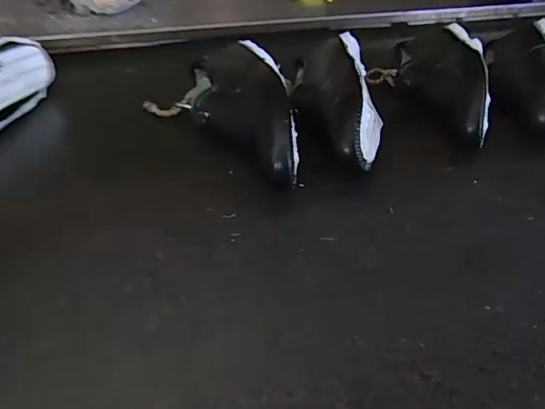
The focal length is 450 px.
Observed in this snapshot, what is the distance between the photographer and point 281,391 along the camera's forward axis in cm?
32.2

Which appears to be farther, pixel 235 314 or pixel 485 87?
pixel 485 87

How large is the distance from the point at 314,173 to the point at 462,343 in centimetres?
23.1

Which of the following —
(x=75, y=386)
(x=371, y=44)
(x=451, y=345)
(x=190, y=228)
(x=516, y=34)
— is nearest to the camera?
(x=75, y=386)

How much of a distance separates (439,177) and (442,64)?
0.562ft

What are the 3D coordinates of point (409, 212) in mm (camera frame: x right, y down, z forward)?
(143, 8, 470)

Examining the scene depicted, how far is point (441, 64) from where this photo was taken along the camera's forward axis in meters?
0.596

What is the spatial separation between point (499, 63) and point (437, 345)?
1.601ft

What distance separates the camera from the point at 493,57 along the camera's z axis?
0.675 meters

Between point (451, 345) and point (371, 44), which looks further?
point (371, 44)

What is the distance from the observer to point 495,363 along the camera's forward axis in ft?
1.150

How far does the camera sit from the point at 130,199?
1.530ft

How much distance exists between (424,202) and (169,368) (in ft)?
1.021

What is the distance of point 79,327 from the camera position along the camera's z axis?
0.344m

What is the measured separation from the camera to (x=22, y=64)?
0.548 m

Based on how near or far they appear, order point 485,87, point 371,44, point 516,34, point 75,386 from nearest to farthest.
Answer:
point 75,386, point 485,87, point 516,34, point 371,44

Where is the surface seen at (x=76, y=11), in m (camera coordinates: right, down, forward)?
(-0.310, -0.305, 0.707)

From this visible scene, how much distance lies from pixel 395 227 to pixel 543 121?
24.4cm

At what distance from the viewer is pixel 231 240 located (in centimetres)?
42.2

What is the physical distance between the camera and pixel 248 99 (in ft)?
1.563

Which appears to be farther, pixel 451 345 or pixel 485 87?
pixel 485 87

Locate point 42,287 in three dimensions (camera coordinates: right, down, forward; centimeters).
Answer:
(-18.8, 6.8, 36.6)

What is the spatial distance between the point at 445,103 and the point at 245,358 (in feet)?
1.317
